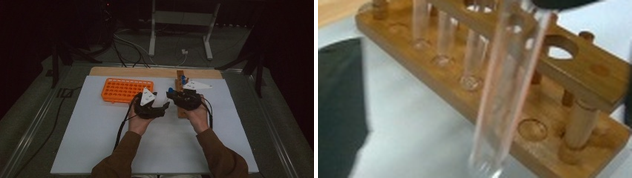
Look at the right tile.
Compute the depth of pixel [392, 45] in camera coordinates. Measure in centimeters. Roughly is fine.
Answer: about 33cm
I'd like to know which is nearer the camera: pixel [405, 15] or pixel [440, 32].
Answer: pixel [440, 32]
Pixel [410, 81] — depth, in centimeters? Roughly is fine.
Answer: about 32cm
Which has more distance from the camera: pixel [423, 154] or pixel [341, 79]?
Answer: pixel [423, 154]
